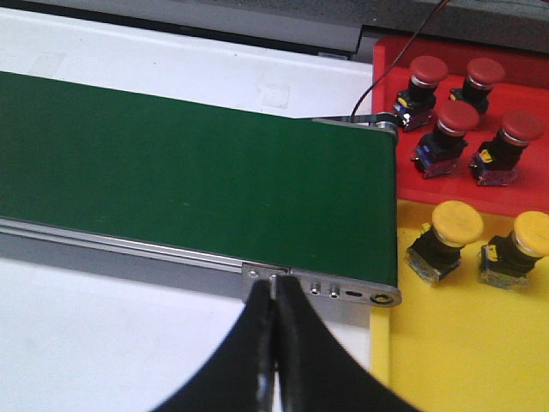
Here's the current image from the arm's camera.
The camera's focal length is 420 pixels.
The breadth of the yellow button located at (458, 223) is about 0.036 meters.
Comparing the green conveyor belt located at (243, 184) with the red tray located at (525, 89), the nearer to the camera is the green conveyor belt.
